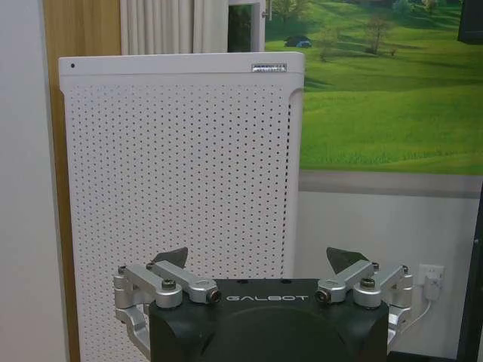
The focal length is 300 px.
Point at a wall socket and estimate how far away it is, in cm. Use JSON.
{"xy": [435, 271], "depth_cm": 109.3}
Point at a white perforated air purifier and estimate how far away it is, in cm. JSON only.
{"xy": [183, 141], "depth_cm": 64.5}
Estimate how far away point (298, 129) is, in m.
0.61
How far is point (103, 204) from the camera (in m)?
0.70
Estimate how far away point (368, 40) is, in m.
1.02
